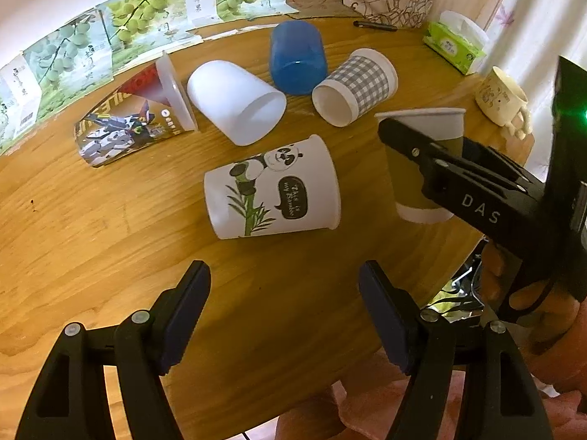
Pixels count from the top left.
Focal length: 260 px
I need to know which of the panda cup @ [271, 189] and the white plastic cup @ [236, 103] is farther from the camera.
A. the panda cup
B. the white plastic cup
B.
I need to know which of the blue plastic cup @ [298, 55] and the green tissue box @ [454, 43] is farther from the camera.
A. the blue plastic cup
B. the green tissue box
B.
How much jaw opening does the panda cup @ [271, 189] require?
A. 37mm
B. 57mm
B.
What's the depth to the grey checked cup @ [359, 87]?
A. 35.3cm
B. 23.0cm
B.
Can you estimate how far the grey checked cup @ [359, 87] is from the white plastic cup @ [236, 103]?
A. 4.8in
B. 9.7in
A.
